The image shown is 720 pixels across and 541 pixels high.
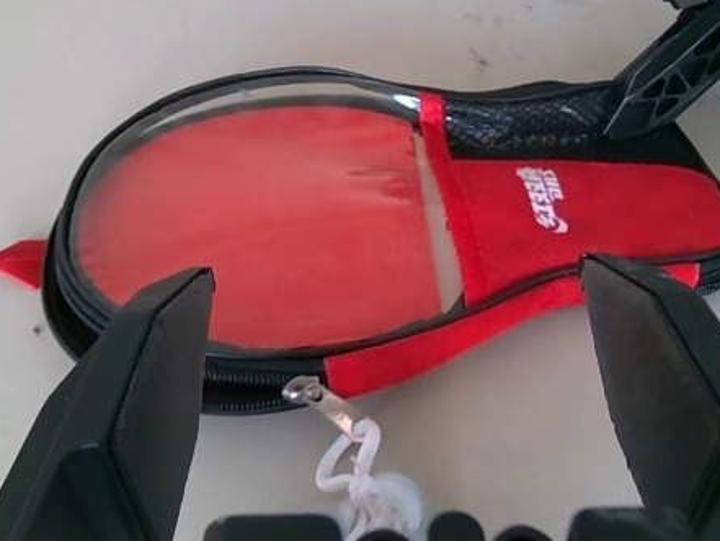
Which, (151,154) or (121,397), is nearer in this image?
(121,397)

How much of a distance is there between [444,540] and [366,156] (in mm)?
245

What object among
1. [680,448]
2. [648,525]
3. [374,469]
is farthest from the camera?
[374,469]

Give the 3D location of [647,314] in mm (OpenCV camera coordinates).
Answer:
(43, 7, 97)

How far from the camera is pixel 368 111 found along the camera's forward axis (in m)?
0.31

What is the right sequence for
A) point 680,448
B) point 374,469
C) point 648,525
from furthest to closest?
point 374,469 > point 680,448 > point 648,525

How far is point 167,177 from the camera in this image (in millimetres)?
285

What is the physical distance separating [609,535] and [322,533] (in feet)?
0.09

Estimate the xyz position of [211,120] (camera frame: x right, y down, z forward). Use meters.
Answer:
(-0.072, -0.073, 0.308)

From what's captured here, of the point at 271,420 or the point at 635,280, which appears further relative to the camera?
the point at 271,420

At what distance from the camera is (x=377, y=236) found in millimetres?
266

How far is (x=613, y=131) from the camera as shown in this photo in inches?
11.36

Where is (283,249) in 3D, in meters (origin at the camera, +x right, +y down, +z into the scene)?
(-0.032, -0.009, 0.263)

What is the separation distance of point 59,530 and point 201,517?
151 mm

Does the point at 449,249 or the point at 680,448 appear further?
the point at 449,249

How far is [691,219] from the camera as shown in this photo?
0.850ft

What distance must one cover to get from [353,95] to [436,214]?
82 millimetres

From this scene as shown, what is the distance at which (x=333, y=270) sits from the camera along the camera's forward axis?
256 millimetres

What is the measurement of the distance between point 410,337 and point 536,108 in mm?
135

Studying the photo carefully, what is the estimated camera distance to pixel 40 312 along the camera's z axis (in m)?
0.27

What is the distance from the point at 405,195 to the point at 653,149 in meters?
0.11

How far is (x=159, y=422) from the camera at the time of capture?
3.70 inches

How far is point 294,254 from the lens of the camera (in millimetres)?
262
